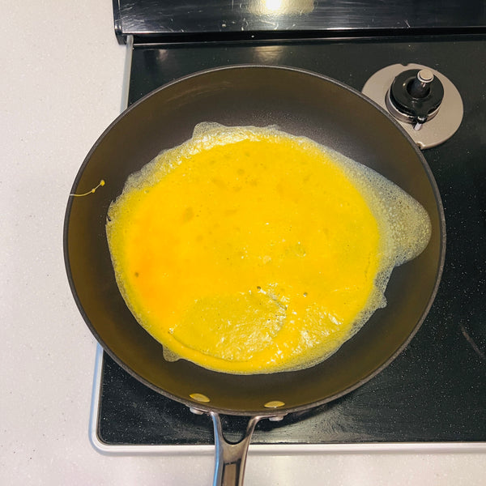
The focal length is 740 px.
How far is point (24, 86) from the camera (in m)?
0.686
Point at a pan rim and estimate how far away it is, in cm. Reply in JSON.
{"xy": [261, 411], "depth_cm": 51.9}
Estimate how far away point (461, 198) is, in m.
0.633
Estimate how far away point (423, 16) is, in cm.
67.9
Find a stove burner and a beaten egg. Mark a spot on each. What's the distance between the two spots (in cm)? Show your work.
Stove burner: at (418, 101), depth ≈ 63.8 cm
Beaten egg: at (257, 247), depth ≈ 63.2 cm
Difference across the image ≈ 18.7 cm
Depth difference = 63.8 - 63.2 = 0.6 cm
Distance = √(difference across the image² + depth difference²) = √(18.7² + 0.6²) = 18.7 cm
